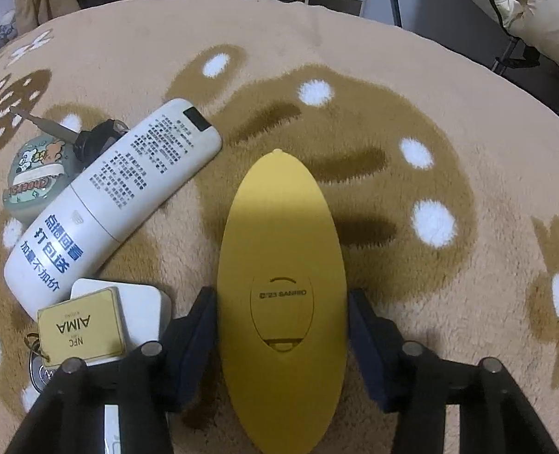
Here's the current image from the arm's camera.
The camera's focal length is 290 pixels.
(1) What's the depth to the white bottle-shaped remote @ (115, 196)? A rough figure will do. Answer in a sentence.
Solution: From where the picture was taken, the white bottle-shaped remote @ (115, 196) is about 0.11 meters away.
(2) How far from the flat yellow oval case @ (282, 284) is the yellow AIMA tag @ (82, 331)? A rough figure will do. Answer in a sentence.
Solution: The actual distance between the yellow AIMA tag @ (82, 331) and the flat yellow oval case @ (282, 284) is close to 0.09 meters.
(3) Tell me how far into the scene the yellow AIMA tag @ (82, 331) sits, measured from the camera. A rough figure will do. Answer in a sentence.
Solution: The distance from the camera to the yellow AIMA tag @ (82, 331) is 0.09 meters.
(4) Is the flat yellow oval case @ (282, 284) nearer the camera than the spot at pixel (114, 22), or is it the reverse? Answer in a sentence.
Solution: Of the flat yellow oval case @ (282, 284) and the spot at pixel (114, 22), the shallower in depth is the flat yellow oval case @ (282, 284).
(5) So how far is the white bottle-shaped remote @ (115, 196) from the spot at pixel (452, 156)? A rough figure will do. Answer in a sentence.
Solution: The distance of the white bottle-shaped remote @ (115, 196) from the spot at pixel (452, 156) is about 0.18 meters.
